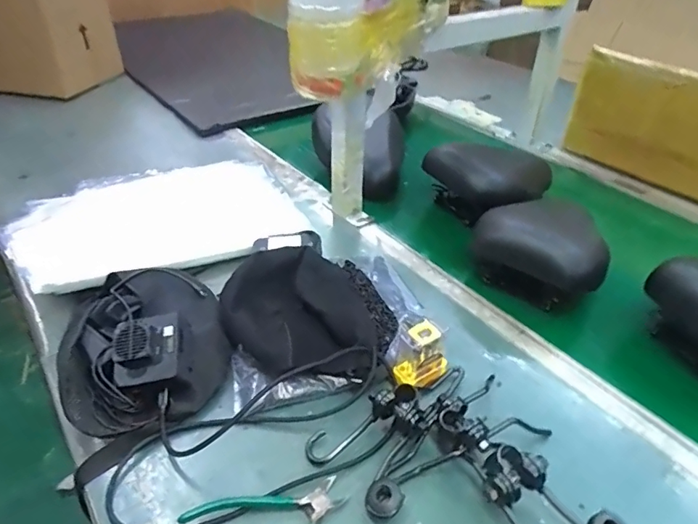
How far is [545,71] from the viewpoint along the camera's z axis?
105.8cm

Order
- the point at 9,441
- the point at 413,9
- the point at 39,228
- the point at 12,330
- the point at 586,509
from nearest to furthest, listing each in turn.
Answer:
the point at 586,509 < the point at 413,9 < the point at 39,228 < the point at 9,441 < the point at 12,330

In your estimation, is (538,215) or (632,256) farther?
(632,256)

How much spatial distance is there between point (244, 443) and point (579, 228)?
1.684ft

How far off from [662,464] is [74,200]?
0.965 m

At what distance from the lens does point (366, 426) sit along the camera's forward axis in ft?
1.724

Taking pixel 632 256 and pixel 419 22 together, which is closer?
pixel 419 22

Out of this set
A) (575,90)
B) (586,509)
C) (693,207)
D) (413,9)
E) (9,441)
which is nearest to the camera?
(586,509)

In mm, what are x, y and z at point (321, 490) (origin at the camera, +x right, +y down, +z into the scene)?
(-27, 225, 478)

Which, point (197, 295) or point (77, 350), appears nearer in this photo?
point (77, 350)

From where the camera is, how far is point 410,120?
126.6cm

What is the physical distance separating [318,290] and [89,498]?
1.077ft

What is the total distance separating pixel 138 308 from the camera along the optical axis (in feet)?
1.979

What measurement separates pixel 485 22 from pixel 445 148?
0.787 feet

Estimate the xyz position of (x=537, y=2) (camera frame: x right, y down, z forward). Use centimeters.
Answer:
(35.8, -49.4, 92.3)

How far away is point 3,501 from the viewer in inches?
47.92

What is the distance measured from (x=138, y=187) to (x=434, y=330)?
0.660 m

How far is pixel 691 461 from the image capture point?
511 millimetres

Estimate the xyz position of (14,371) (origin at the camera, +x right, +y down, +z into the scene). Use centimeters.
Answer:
(-97.6, 32.1, 141.4)

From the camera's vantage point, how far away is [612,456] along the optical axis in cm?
51.8

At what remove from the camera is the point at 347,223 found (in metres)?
0.880

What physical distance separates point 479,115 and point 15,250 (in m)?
1.078

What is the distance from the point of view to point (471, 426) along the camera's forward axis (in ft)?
1.616
